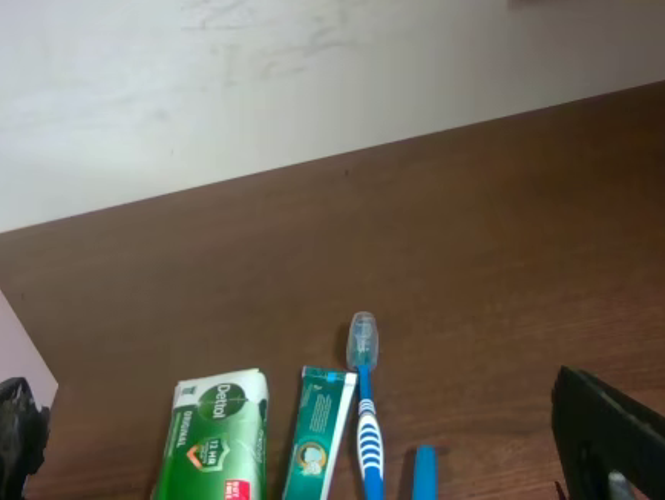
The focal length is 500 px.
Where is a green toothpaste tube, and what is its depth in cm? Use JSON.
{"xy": [325, 398], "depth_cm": 29.0}
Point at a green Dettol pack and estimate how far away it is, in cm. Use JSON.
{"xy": [212, 470], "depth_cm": 24.2}
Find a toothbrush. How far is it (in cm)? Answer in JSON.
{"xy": [362, 339], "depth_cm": 31.1}
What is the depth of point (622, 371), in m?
0.28
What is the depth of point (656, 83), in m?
0.62
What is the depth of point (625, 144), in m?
0.50
